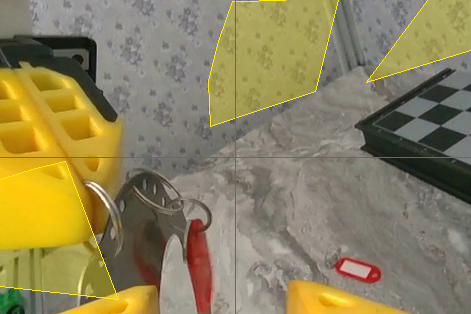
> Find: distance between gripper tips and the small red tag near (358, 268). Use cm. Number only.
39.0
